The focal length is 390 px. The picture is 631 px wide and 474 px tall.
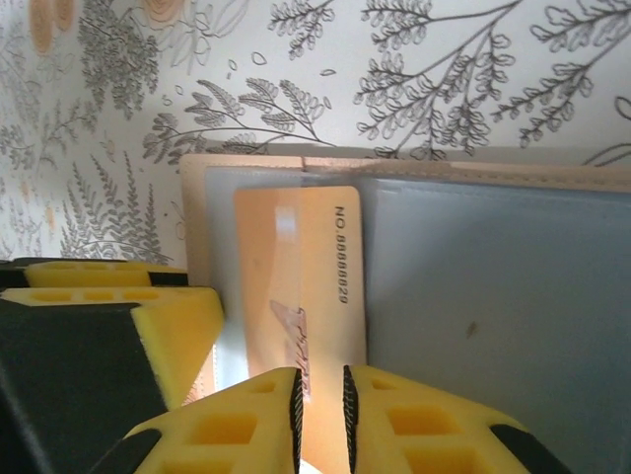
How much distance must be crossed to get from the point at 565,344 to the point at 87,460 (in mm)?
121

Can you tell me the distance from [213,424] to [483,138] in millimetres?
79

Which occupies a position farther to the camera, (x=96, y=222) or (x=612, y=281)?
(x=96, y=222)

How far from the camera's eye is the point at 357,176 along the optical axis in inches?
4.08

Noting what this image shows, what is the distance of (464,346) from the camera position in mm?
85

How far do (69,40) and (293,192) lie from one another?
19.7cm

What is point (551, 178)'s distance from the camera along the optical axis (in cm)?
7.6

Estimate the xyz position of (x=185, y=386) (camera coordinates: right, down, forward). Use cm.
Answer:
(-4.1, 4.6, 11.9)

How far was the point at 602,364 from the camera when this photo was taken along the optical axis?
0.228ft

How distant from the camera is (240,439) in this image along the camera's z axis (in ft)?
0.23

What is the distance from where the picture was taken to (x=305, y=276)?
4.33 inches

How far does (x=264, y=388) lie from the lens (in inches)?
3.14

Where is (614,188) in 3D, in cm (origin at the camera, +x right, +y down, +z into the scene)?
(5.4, -0.9, 7.0)

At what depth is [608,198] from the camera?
0.07m

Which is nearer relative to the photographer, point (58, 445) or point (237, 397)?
point (237, 397)

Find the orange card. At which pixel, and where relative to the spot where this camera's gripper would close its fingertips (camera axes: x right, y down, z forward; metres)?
(296, 267), offset (-0.008, -0.027, 0.019)

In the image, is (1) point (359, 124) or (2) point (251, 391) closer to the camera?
(2) point (251, 391)

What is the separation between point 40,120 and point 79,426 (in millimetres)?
248
